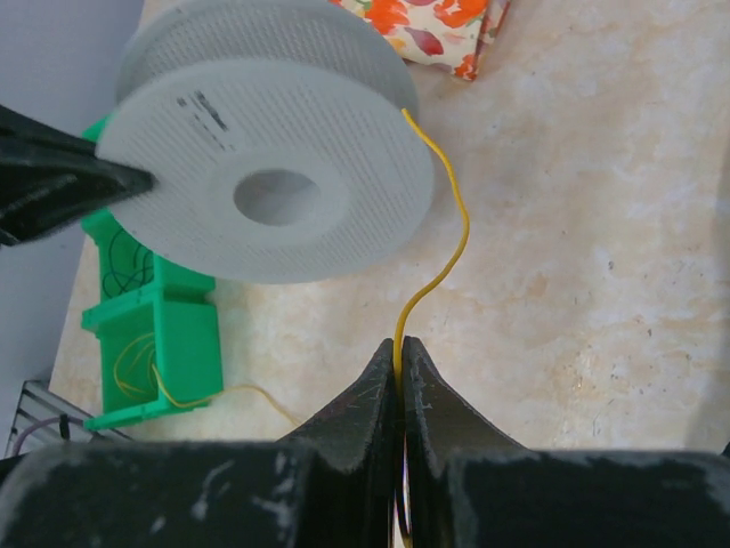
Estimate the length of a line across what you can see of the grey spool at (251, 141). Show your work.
Physical span ≈ 17.1 cm
Opposite edges: (99, 141), (420, 141)
Span in the image = 420 - 99 = 321 px
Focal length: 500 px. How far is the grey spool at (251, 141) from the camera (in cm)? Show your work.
Depth = focal length * physical span / span in the image = 500 * 17.1 / 321 = 26.6 cm
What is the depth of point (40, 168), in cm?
24.8
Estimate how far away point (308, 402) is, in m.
0.489
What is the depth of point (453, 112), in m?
0.458
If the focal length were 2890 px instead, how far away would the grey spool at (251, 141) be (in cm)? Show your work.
Depth = focal length * physical span / span in the image = 2890 * 17.1 / 321 = 154.0 cm
